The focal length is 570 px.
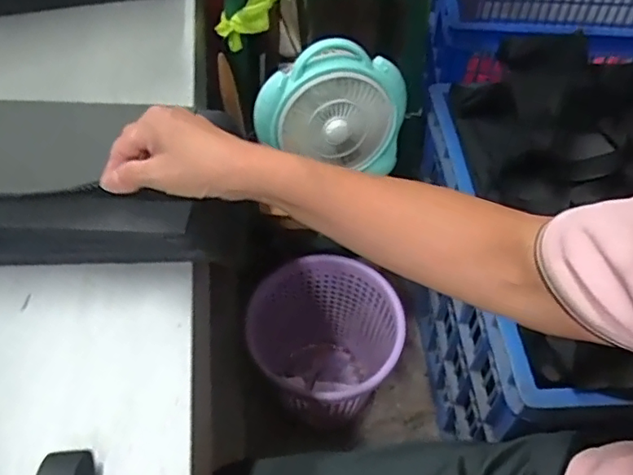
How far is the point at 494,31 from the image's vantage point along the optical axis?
1173 mm

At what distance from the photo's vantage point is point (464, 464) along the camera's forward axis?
1.658ft

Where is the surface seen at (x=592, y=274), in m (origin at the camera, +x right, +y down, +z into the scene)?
(0.157, 0.021, 0.327)

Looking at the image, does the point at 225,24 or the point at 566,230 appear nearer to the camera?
the point at 566,230

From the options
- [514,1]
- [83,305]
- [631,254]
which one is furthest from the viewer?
[514,1]

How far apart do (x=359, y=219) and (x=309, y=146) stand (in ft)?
1.671

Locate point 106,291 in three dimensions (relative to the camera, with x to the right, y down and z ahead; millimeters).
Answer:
(-184, 47, 503)

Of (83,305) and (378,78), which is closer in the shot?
(83,305)

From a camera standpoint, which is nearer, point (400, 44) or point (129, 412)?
point (129, 412)

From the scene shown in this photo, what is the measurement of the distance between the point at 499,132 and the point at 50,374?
0.695 metres

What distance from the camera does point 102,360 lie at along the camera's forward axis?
1.543 feet

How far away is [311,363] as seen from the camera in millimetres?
1186

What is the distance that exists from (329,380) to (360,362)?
7.8 centimetres

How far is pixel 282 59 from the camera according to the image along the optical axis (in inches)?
65.14

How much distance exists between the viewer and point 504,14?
1802mm

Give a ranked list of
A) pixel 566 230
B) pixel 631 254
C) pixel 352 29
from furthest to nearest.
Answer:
pixel 352 29, pixel 566 230, pixel 631 254

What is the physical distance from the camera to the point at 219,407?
111.4cm

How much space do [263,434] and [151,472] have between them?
770 millimetres

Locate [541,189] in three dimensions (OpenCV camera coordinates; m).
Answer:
(0.338, -0.072, 0.861)

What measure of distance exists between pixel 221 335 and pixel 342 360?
0.278 metres

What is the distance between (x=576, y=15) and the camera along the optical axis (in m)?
1.766

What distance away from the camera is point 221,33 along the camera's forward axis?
0.876 metres

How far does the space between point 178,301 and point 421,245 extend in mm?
215
